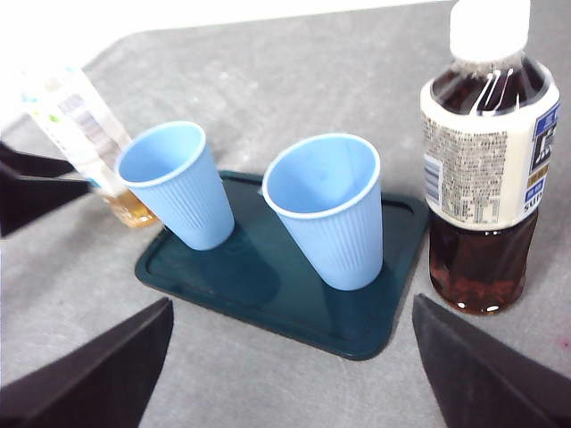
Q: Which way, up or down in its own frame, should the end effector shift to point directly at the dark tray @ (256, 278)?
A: down
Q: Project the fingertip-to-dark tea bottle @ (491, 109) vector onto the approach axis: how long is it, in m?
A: 0.075 metres
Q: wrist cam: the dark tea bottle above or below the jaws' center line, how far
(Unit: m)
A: 0.051 metres up
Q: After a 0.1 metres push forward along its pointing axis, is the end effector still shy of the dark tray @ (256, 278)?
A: yes
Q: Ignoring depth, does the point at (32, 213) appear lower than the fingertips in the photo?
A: no
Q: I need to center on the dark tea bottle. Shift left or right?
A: right
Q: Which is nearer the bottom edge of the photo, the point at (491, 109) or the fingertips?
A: the fingertips
